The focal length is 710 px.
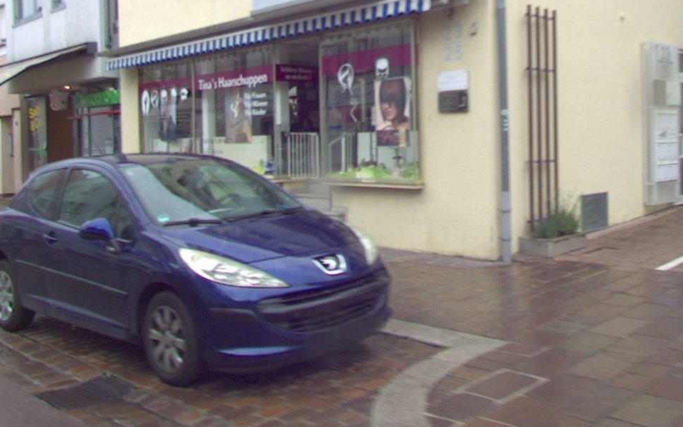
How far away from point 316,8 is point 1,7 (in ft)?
53.5

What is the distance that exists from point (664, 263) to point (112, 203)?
18.3 feet

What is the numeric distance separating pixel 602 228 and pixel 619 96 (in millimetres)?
1910

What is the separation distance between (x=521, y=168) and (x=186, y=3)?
24.1 ft

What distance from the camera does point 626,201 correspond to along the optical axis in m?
10.1

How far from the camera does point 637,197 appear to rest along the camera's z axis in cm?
1037

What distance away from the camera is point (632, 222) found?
1020 cm

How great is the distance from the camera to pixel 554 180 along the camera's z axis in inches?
346

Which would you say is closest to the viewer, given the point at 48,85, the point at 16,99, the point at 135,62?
the point at 135,62

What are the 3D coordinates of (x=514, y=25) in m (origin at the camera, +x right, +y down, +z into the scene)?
(2.06, -2.16, 8.16)

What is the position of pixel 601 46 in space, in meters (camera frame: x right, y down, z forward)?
(3.63, -2.25, 9.51)

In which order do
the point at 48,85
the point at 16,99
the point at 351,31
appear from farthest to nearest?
1. the point at 16,99
2. the point at 48,85
3. the point at 351,31

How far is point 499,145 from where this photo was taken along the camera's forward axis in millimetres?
8088

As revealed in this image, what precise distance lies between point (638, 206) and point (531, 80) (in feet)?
10.7

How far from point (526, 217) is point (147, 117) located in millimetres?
8596

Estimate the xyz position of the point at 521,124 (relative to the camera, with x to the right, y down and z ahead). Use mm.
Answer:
(2178, -1032, 8360)

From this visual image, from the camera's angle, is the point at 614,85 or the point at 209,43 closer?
the point at 614,85

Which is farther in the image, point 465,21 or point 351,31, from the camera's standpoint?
point 351,31

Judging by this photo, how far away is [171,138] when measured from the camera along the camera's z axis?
1343 centimetres

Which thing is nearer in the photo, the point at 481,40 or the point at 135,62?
the point at 481,40

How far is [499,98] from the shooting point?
26.4ft

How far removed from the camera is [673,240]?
28.7 feet

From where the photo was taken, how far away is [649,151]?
34.3 feet
